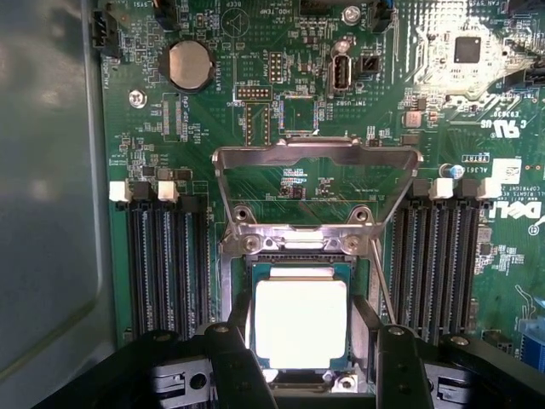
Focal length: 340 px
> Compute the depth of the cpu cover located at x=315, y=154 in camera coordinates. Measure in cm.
9.3 cm
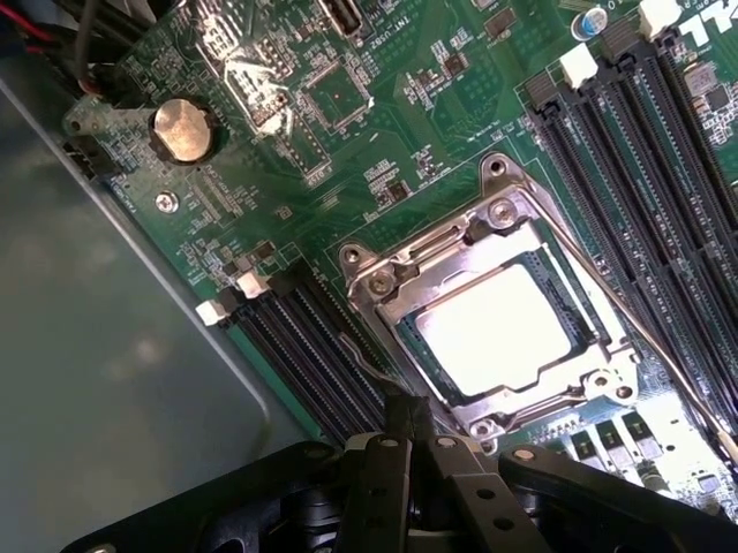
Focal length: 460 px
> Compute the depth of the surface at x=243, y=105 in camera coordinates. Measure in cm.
14.7 cm
